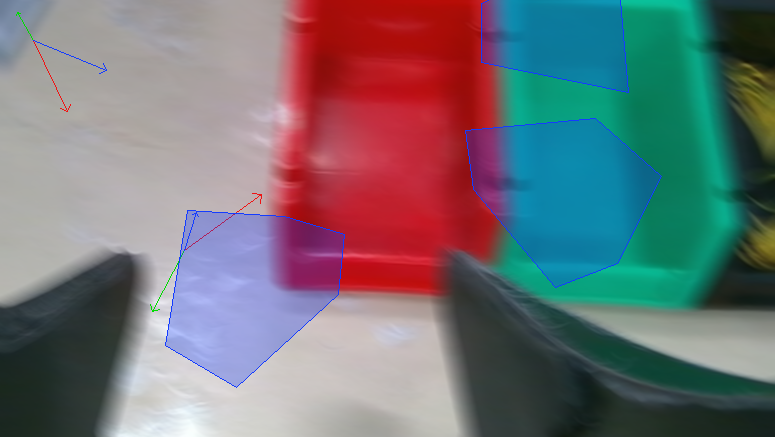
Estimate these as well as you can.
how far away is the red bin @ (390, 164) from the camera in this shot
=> 15.1 inches
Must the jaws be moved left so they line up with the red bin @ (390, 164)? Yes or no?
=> no
